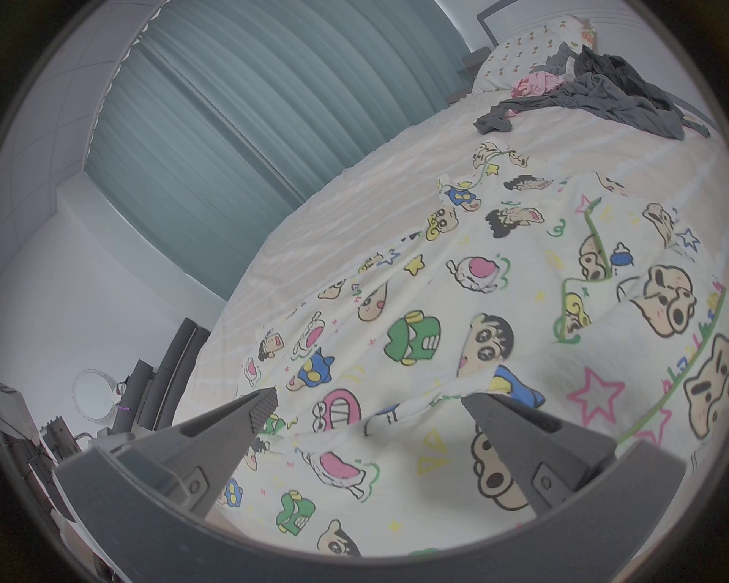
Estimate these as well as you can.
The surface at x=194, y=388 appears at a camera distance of 48 cm.
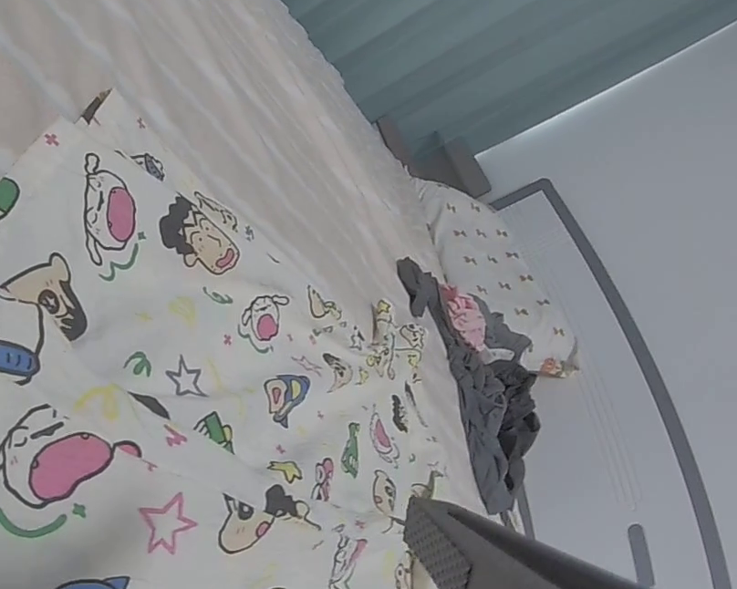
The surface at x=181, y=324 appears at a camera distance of 23 cm.
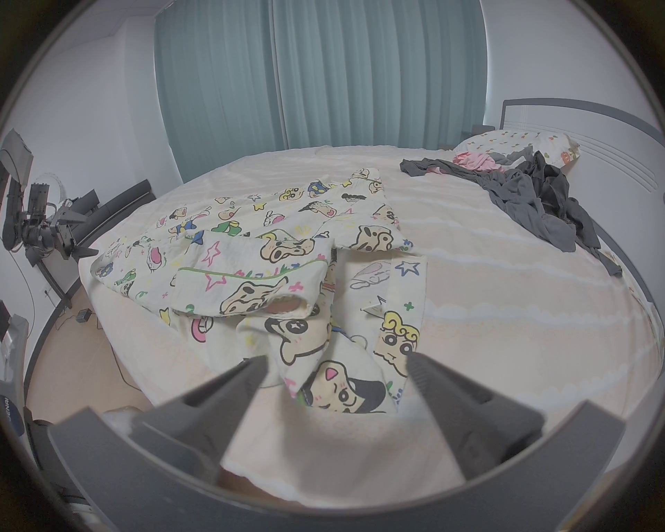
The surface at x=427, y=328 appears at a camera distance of 12 cm.
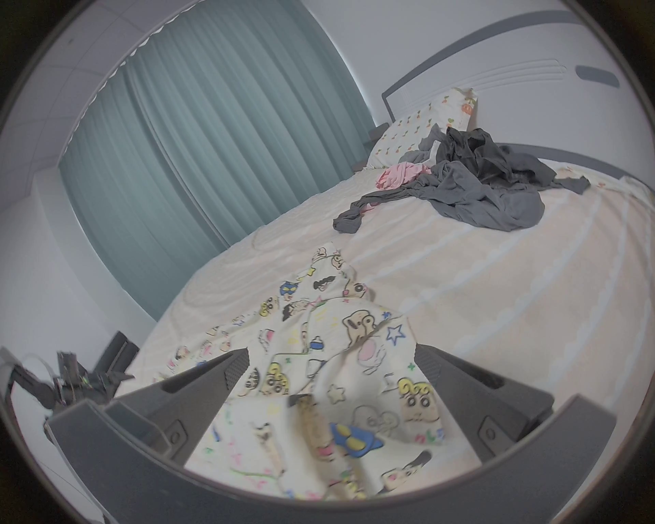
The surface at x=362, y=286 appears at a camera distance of 23 cm.
